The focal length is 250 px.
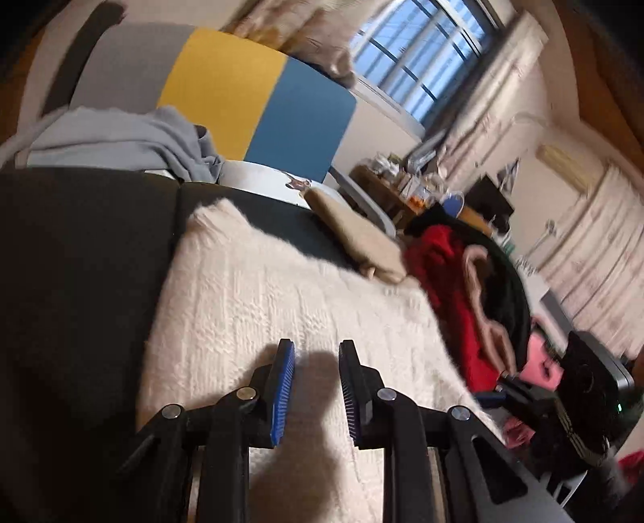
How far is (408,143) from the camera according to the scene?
137.5 centimetres

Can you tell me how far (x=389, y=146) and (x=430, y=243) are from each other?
122.4 centimetres

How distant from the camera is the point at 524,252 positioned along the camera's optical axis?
2.146m

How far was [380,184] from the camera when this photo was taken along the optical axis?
1.259m

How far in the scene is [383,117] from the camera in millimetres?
1194

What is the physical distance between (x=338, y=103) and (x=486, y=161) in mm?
1556

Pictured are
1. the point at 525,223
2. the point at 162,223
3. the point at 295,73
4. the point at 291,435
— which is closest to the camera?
the point at 291,435

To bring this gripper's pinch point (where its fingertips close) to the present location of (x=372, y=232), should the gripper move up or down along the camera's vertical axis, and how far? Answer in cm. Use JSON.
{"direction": "up", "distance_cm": 12.2}

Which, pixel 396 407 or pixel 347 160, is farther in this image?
pixel 347 160

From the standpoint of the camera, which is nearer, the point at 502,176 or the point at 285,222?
the point at 285,222

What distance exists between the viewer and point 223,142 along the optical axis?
72.6cm

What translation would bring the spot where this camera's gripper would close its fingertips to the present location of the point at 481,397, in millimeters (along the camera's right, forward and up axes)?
(165, 55, -83)

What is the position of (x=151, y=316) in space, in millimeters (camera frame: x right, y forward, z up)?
(-138, 173, -31)

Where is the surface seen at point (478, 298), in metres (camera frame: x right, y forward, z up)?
(0.270, 0.350, -0.032)

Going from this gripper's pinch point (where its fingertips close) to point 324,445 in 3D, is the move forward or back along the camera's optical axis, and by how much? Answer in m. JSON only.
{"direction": "back", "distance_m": 0.031}

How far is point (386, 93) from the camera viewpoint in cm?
116.1

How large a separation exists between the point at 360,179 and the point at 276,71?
880 millimetres

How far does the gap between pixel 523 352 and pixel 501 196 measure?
239.2cm

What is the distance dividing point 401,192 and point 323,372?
1340mm

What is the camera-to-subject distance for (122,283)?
0.568 ft

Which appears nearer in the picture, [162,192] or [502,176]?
[162,192]

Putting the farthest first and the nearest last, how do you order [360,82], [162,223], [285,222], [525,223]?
[525,223] → [360,82] → [285,222] → [162,223]

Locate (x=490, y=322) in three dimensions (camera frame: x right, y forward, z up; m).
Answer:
(0.295, 0.340, -0.073)

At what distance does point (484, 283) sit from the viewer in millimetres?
366

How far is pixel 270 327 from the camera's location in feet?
0.446

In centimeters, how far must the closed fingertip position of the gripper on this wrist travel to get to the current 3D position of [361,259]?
29.2

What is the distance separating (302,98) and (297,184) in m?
0.382
